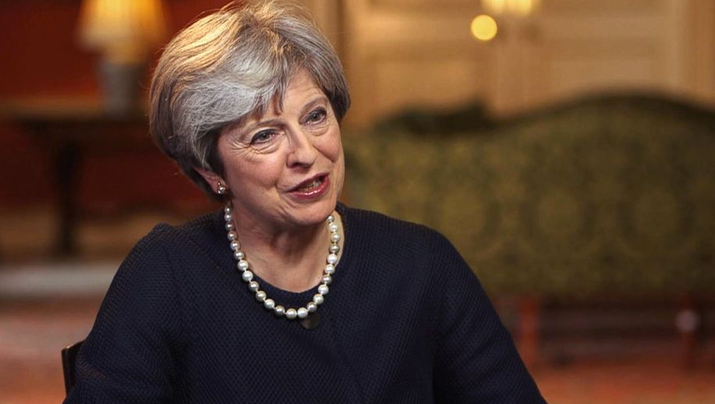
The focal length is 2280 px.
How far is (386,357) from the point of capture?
3.03m

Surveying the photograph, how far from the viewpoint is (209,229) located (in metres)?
3.13

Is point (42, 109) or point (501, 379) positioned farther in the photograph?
point (42, 109)

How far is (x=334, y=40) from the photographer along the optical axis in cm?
504

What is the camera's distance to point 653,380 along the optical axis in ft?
28.1

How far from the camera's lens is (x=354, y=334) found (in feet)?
9.94

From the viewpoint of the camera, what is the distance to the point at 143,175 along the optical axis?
16.2 meters

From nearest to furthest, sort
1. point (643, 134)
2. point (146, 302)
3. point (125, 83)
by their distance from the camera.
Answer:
point (146, 302) < point (643, 134) < point (125, 83)

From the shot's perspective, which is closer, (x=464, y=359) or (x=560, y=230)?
(x=464, y=359)

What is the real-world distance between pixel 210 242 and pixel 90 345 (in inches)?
11.6

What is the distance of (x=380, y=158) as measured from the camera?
8.54 m

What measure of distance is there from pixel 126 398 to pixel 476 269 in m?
5.98

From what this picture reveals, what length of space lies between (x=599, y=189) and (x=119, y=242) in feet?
27.3

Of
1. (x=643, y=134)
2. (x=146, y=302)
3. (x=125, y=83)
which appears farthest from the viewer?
(x=125, y=83)

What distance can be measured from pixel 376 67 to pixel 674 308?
16.5 ft

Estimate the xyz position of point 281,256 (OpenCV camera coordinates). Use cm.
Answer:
(-10, 7, 308)

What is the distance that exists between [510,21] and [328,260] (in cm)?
1223

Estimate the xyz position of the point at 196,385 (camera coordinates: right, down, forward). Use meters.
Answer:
(-0.21, 0.23, 2.91)

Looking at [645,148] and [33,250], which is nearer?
[645,148]

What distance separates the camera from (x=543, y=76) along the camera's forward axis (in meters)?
15.3

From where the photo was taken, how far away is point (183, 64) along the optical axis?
281 centimetres

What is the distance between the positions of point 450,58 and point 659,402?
7.64 metres

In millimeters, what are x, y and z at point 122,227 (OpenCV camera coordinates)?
(-1682, 182, 16338)
